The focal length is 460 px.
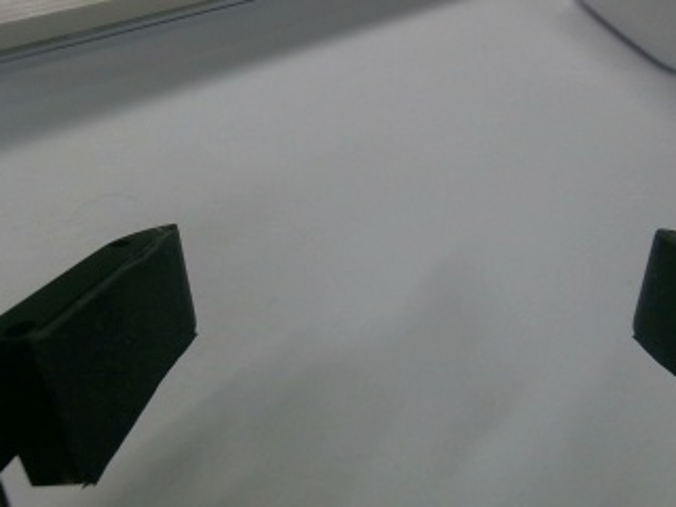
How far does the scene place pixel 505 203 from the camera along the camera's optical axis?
0.187 metres

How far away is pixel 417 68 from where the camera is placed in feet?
0.762

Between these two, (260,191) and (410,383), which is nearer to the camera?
(410,383)

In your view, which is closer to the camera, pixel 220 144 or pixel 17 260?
pixel 17 260

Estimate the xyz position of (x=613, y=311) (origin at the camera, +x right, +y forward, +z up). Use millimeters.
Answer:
(103, 162, -22)

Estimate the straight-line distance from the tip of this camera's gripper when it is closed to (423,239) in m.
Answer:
0.060

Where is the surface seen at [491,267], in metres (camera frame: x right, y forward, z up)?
(0.057, 0.166, -0.005)

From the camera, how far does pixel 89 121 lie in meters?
0.177

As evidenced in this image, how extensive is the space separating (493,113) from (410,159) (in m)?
0.062

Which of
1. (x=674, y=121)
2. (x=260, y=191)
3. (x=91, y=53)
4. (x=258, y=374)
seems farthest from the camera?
(x=674, y=121)

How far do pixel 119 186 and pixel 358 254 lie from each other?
3.30 inches

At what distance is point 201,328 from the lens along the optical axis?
138mm

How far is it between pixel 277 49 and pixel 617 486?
0.221 m

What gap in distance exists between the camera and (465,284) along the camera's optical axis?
16.0 centimetres

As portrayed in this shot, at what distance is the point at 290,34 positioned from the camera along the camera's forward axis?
0.230 m

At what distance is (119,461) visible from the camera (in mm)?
116

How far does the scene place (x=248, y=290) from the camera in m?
0.147

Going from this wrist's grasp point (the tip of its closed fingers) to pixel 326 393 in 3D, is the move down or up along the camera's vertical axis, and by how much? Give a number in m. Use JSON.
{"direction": "down", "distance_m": 0.038}

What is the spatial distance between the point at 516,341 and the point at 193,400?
0.334ft

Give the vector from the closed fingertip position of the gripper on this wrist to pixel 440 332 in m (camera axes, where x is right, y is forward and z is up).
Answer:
(0.013, 0.038, -0.024)

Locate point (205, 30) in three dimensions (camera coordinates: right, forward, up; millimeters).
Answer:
(-61, 220, 104)

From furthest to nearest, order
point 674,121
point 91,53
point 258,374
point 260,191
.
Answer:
point 674,121 > point 91,53 > point 260,191 > point 258,374

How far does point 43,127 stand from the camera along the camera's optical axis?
0.565 ft

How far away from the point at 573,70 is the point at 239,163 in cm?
20.7

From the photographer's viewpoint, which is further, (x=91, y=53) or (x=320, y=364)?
(x=91, y=53)

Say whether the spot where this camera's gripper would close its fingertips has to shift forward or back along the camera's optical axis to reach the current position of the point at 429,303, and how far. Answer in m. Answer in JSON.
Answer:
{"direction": "forward", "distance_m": 0.044}

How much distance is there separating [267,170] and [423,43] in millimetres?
131
